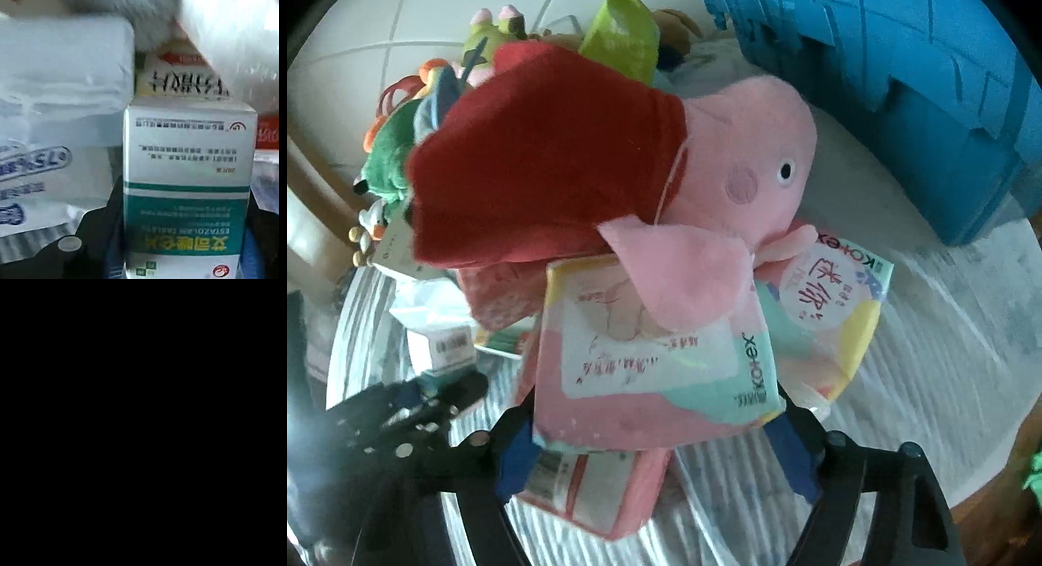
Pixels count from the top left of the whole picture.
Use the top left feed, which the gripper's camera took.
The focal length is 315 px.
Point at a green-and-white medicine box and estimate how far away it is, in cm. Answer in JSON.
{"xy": [188, 183], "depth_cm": 9.1}
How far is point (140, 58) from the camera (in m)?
0.171
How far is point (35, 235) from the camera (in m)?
0.148
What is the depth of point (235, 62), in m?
0.129
